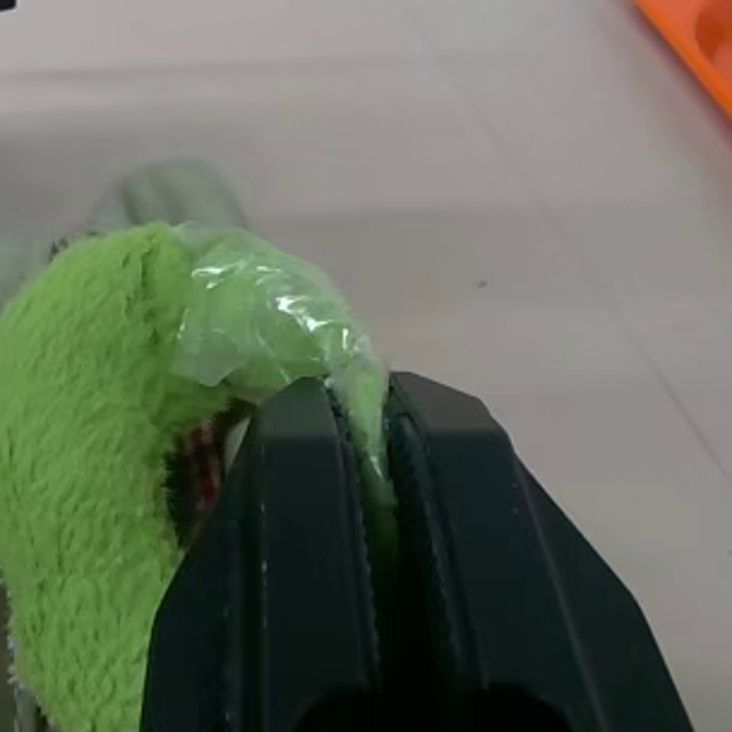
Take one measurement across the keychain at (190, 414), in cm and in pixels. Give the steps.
True size ≈ 5.1 cm
Endpoints: (10, 625), (316, 267)
Size in pixels = sqrt((316 - 10)^2 + (625 - 267)^2) = 471 px
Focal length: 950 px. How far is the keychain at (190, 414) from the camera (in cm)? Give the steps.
Distance from the camera = focal length * true size / size in pixels = 950 * 5.1 / 471 = 10.3 cm
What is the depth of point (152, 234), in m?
0.117
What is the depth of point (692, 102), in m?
0.416
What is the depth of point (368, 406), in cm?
9.0
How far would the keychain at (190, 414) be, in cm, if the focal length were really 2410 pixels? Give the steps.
Distance from the camera = focal length * true size / size in pixels = 2410 * 5.1 / 471 = 26.1 cm
